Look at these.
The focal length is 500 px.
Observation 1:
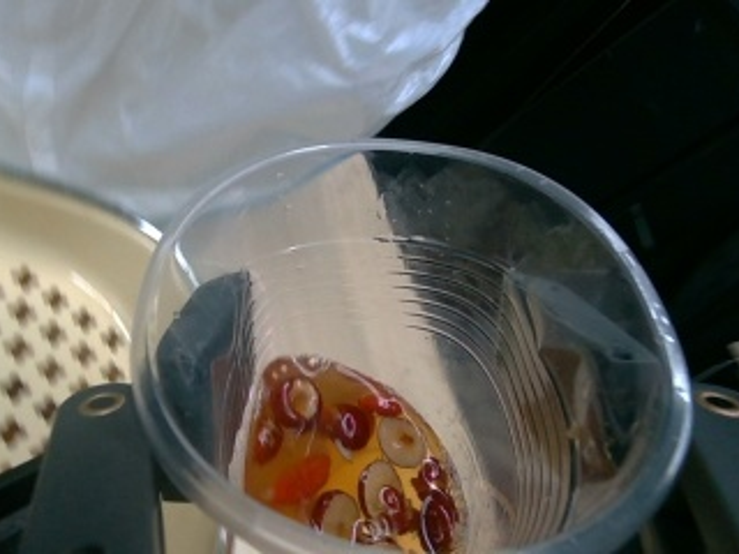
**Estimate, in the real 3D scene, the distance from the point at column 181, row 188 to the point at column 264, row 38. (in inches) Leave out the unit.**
3.2

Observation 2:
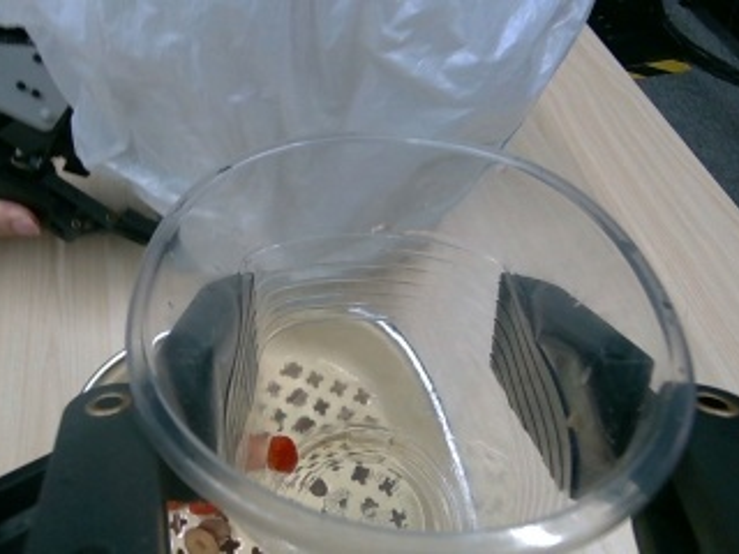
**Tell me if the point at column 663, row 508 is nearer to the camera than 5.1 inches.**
Yes.

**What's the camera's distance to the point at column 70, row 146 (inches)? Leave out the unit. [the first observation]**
7.6

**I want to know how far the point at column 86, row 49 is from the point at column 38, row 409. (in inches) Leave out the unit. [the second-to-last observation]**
4.9

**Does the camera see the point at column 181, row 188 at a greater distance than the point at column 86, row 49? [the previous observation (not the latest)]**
Yes.

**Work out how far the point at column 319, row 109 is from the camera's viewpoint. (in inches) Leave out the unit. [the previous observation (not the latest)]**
7.7

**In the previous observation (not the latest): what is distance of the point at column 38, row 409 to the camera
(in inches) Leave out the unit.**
5.4

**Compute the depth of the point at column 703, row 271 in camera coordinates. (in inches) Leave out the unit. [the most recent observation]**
15.6

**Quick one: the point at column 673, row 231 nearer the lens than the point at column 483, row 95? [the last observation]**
No.

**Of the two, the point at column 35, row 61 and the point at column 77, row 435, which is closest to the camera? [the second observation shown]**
point at column 77, row 435

